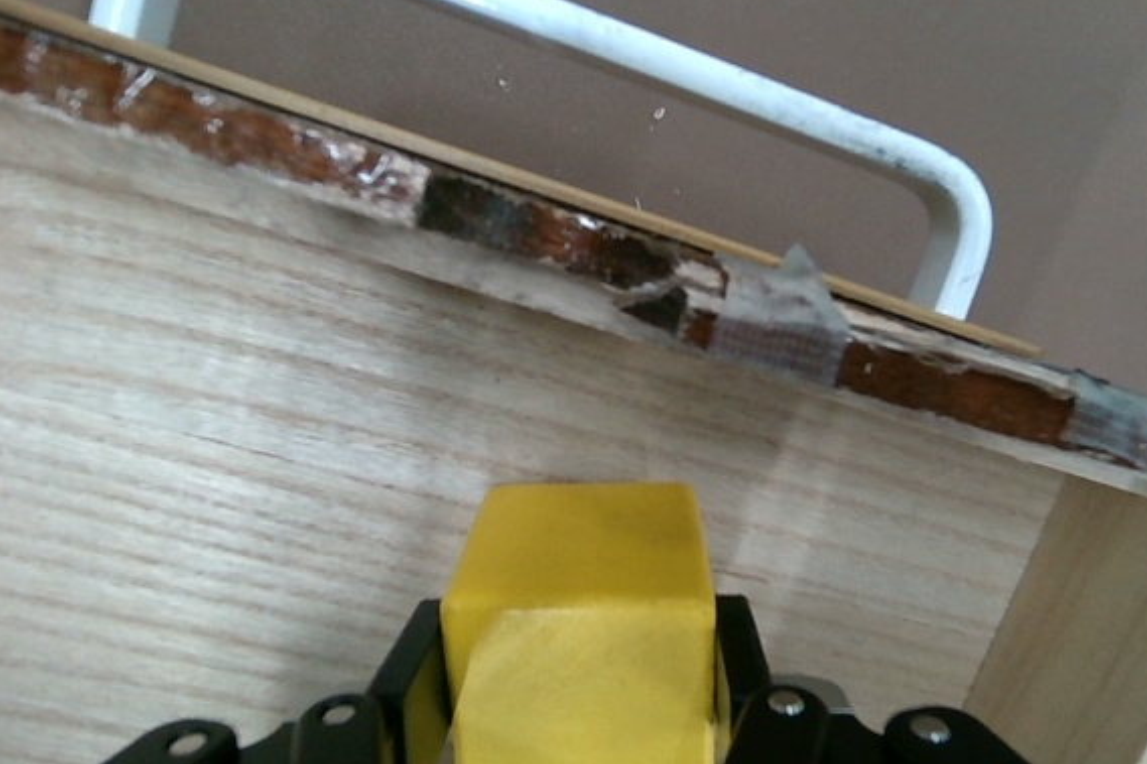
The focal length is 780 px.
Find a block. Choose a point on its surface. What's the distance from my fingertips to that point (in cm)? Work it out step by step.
Where the fingertips would meet: pixel (582, 633), depth ≈ 16.4 cm
Block: pixel (577, 646), depth ≈ 13.8 cm
Ahead = object depth − fingertip depth = 13.8 − 16.4 = -2.6 cm
Right of the fingertips ≈ 0.1 cm
Down from the fingertips ≈ -0.7 cm
Straight-line distance = √(ahead² + right² + down²) = √((-2.6)² + 0.1² + (-0.7)²) = 2.7 cm
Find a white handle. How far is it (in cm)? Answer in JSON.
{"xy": [569, 35], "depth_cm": 13.6}
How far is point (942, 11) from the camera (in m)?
0.275
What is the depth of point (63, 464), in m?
0.163
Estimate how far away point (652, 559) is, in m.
0.150
